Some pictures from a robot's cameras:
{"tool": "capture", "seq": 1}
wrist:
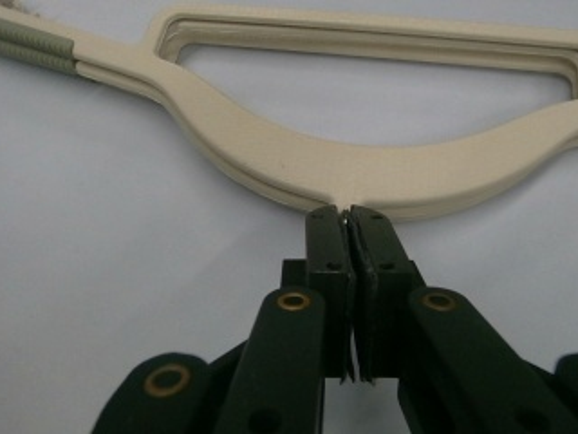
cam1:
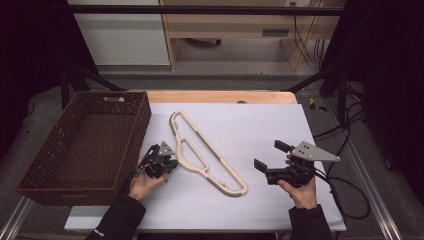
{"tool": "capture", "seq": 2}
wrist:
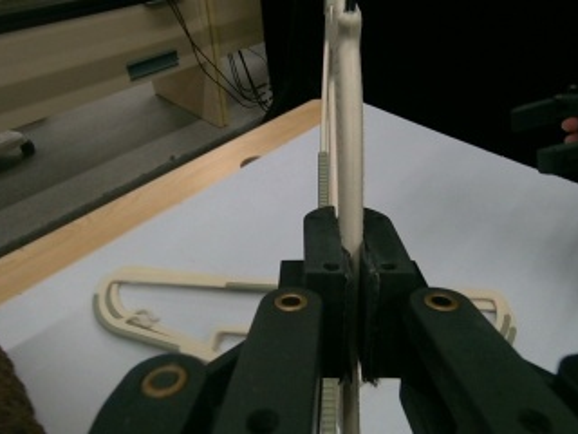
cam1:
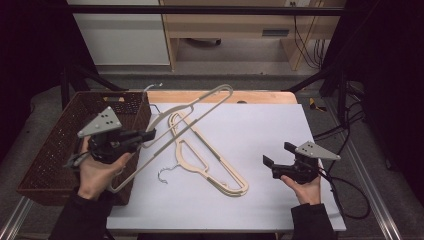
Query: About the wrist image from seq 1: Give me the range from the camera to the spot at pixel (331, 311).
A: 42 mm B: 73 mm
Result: B
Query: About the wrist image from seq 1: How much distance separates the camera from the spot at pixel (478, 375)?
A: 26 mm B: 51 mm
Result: B
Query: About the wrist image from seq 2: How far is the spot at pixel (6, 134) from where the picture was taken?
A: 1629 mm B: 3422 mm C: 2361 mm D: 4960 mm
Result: A
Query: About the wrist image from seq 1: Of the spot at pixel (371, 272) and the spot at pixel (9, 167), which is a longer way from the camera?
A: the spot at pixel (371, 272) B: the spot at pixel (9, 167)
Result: B
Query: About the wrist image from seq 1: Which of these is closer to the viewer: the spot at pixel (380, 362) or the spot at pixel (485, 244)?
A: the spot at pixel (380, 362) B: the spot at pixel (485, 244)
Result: A
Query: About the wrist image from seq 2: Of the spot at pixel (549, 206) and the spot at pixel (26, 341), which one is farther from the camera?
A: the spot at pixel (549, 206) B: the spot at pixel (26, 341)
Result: A
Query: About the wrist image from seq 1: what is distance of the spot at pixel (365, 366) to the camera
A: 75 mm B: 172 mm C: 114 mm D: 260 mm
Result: A
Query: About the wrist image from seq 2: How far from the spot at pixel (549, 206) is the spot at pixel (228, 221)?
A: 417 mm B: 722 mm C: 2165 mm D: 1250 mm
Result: A
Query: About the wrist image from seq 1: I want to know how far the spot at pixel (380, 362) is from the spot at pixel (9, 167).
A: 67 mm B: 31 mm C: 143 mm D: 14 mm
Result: C
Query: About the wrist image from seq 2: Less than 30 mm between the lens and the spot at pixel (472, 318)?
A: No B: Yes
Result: A
